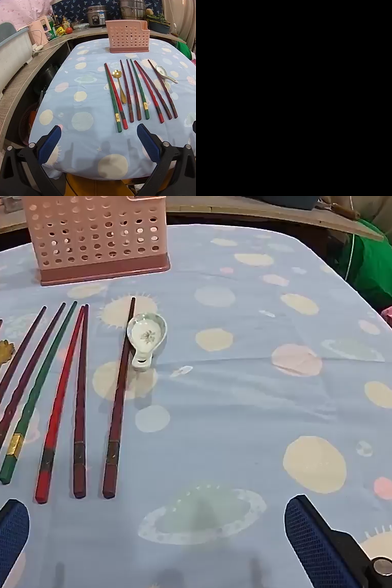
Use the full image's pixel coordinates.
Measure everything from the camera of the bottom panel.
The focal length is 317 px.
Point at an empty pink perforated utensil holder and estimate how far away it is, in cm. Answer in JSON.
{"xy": [98, 227], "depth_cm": 34.4}
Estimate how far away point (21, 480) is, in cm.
19.6
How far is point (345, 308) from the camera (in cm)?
33.0
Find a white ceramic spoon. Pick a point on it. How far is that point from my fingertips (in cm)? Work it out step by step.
Where the fingertips would meet: pixel (161, 501), depth: about 12.9 cm
White ceramic spoon: pixel (147, 337), depth: about 29.1 cm
Forward = object depth - fingertip depth = 29.1 - 12.9 = 16.2 cm
Right of the fingertips: about -1.2 cm
Down from the fingertips: about -10.8 cm
Total distance = sqrt(forward^2 + right^2 + down^2) = sqrt(16.2^2 + (-1.2)^2 + (-10.8)^2) = 19.5 cm
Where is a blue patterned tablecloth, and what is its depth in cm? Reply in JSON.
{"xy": [259, 388], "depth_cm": 24.1}
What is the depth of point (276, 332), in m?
0.289
